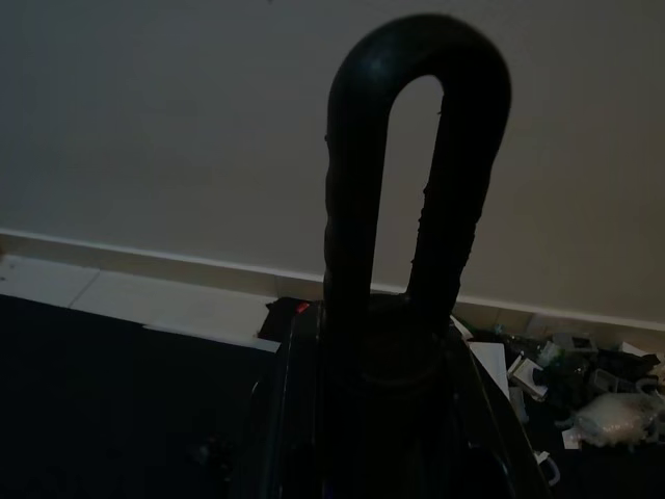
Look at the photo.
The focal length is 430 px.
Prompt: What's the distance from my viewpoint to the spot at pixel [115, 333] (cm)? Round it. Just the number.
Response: 90

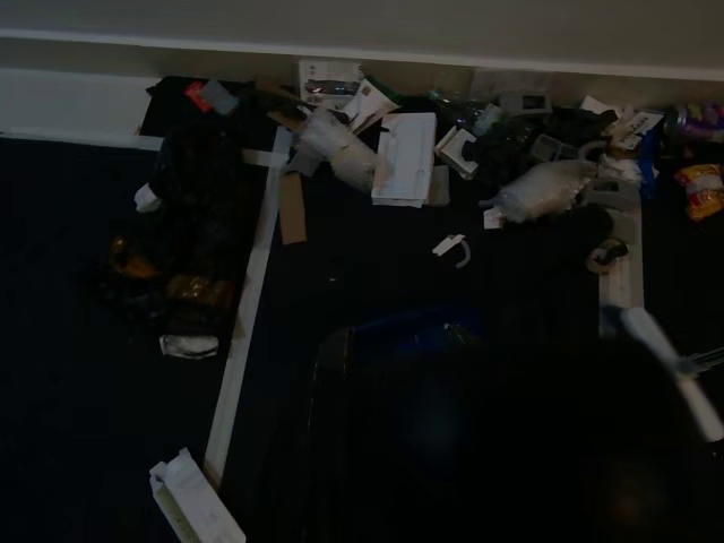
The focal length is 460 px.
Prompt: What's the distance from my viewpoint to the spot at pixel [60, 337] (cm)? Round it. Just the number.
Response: 69

